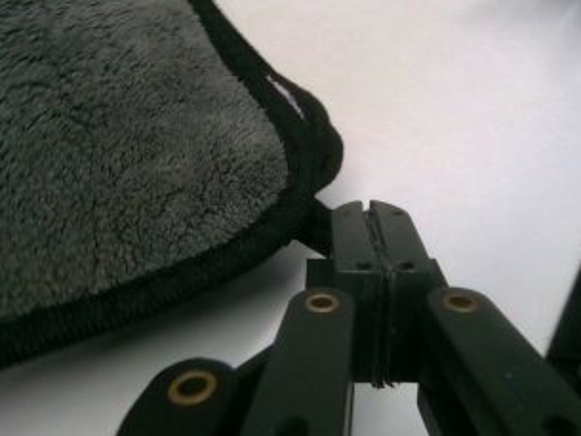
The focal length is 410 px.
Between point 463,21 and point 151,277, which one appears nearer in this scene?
point 151,277

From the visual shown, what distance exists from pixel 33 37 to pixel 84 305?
10.9 centimetres

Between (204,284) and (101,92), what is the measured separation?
0.077 metres

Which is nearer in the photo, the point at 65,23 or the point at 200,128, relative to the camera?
the point at 200,128

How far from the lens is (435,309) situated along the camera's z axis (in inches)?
2.62

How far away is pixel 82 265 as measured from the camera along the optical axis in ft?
0.333

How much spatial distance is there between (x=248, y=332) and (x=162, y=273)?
3.7 cm

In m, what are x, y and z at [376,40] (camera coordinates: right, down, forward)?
(0.042, -0.086, 0.196)

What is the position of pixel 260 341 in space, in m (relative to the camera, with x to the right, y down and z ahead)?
(-0.009, 0.037, 0.125)

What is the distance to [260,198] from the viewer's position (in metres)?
0.114

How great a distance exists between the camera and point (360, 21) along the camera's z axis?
7.88 inches

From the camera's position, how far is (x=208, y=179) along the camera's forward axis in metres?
0.119

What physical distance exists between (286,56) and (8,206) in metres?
0.121

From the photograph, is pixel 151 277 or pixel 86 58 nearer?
pixel 151 277

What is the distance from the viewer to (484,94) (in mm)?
193

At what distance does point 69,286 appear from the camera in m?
0.100

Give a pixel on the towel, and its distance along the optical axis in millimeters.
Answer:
[92, 128], 127 millimeters

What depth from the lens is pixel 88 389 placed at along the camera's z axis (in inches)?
4.47
